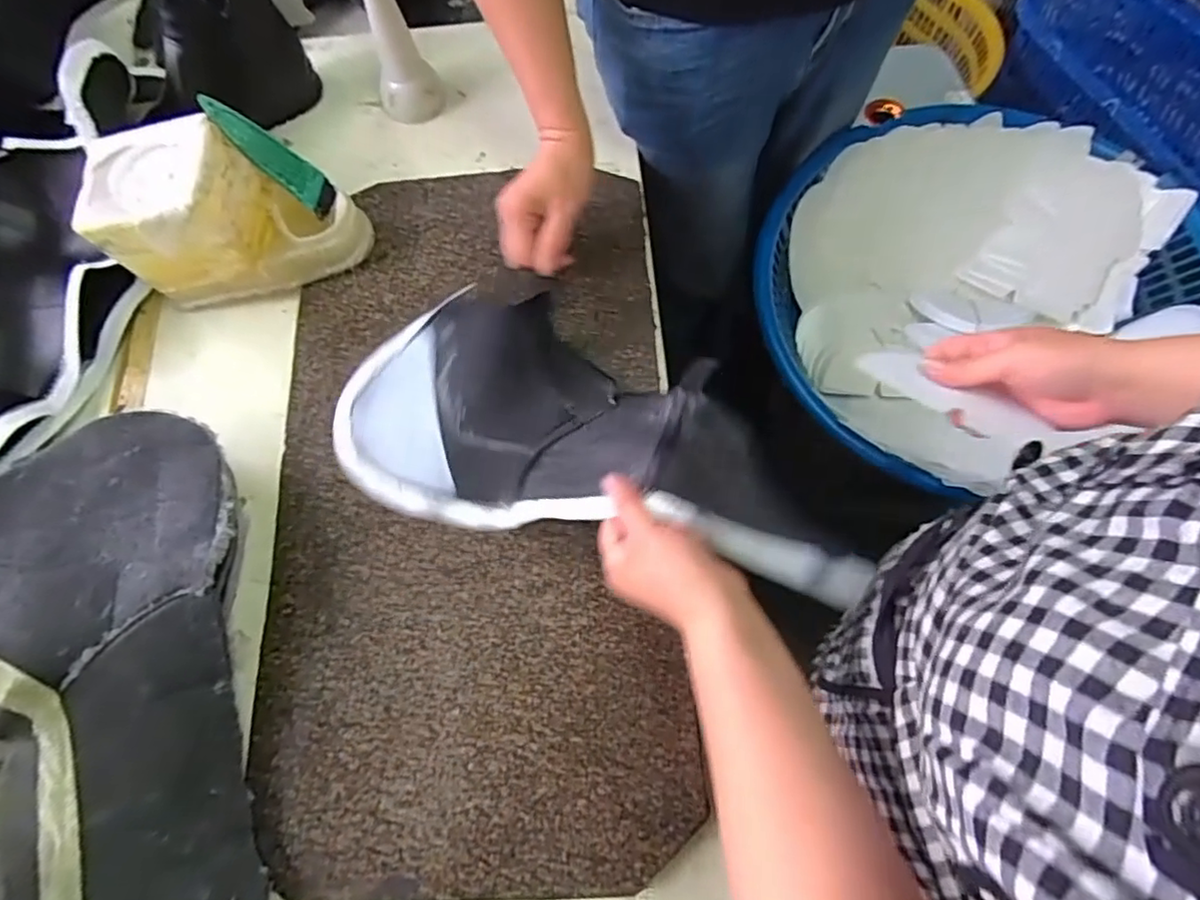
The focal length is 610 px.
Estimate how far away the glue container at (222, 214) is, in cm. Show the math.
Edge pixels: (106, 136), (312, 282)
True span ≈ 23.4 cm
Span in pixels = sqrt((312 - 106)^2 + (282 - 136)^2) = 252 px
Depth = focal length * true span / span in pixels = 610 * 23.4 / 252 = 56.6 cm
